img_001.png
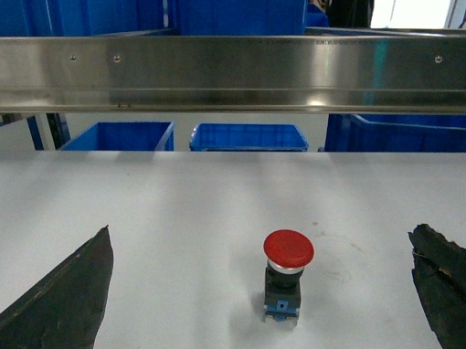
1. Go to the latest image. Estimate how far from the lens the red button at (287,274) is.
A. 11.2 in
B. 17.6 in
A.
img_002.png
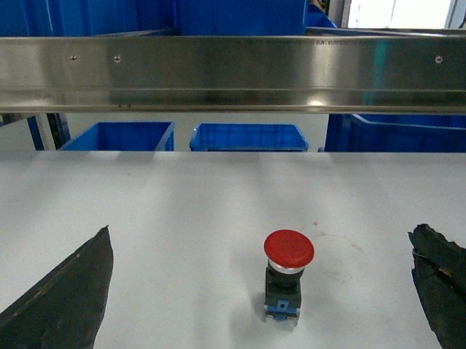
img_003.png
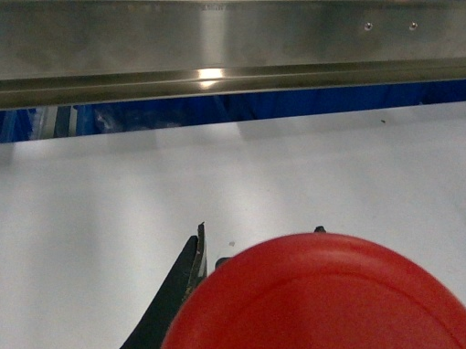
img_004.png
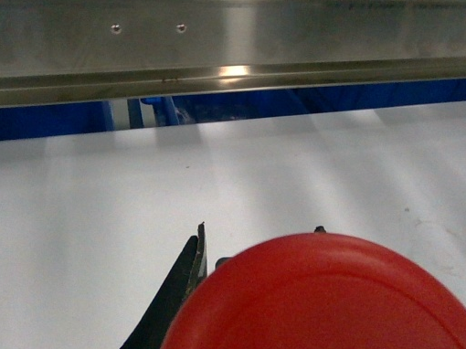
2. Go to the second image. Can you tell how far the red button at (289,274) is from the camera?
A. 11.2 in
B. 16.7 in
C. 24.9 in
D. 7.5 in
A.
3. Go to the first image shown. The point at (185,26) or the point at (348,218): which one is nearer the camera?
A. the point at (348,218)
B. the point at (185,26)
A.
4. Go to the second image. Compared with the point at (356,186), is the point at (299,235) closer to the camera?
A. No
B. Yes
B.
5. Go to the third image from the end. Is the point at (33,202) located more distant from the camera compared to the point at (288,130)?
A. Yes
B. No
B.
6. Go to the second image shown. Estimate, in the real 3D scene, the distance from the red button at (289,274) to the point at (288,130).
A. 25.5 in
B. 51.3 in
B.
